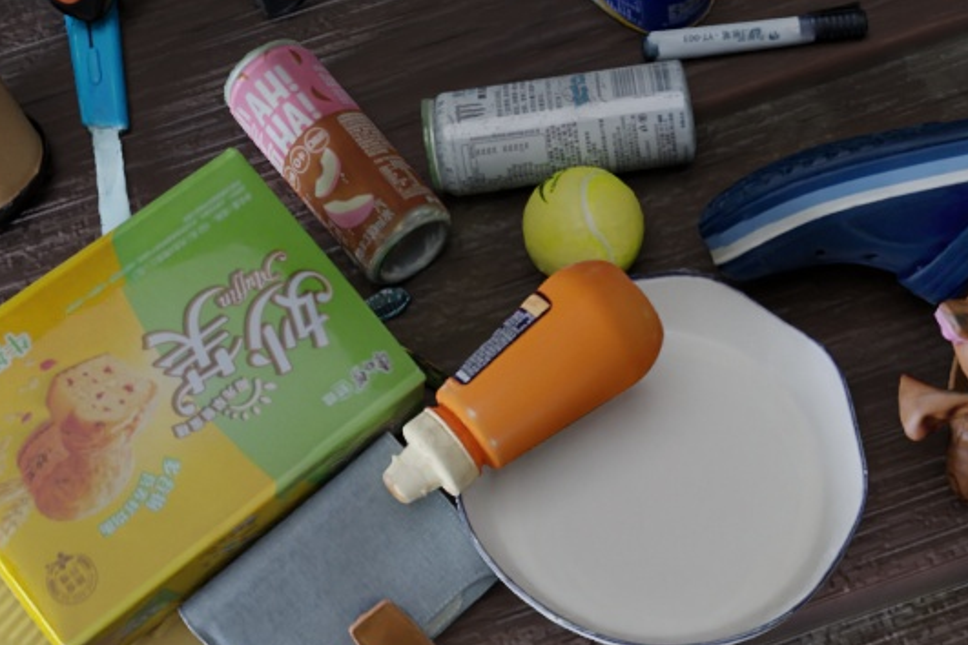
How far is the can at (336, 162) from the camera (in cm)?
92.7
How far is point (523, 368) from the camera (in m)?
0.762
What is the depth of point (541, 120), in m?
0.895
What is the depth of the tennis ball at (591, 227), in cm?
89.4
